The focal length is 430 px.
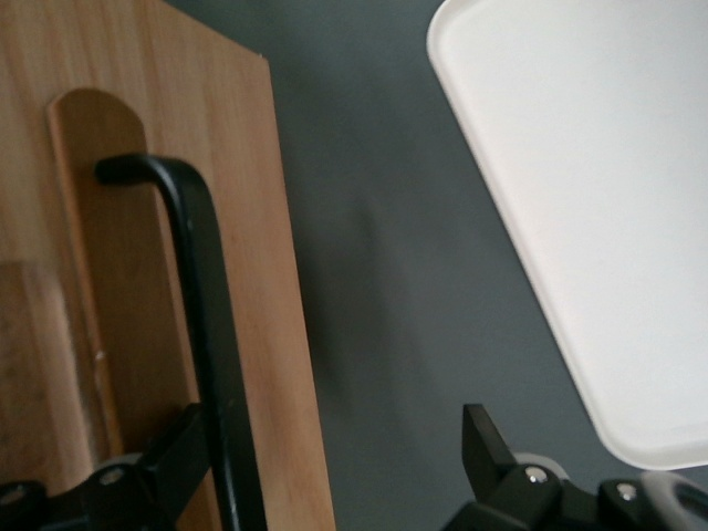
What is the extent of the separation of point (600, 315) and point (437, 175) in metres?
0.17

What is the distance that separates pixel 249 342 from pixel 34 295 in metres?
0.09

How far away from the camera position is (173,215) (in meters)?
0.11

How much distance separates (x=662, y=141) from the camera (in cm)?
29.2

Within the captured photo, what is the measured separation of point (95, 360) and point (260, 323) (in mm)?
80

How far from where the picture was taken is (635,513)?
0.08 metres

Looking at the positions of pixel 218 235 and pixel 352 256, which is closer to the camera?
pixel 218 235

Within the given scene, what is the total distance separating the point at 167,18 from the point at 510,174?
256 mm

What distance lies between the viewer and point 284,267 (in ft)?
0.71

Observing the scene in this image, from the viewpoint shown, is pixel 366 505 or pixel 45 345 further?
pixel 366 505

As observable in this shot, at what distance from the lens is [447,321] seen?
36.7 cm

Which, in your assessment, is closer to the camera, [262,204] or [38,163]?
[38,163]

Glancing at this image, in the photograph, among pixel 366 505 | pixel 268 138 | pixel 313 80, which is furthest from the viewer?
pixel 366 505

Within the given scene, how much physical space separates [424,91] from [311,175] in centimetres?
12.4

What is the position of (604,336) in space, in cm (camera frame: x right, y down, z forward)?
(18.6, 5.4, 32.1)

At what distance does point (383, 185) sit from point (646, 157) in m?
0.20

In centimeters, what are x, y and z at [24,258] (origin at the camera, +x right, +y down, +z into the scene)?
(-8.6, -0.2, 10.9)

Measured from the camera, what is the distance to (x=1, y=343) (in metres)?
0.11

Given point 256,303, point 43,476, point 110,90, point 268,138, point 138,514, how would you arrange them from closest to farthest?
point 138,514 → point 43,476 → point 110,90 → point 256,303 → point 268,138

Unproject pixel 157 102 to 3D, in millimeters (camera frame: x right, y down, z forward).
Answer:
(-73, -60, 154)

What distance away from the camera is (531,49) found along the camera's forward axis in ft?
1.03

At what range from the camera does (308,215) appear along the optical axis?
403mm

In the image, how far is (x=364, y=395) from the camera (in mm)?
407
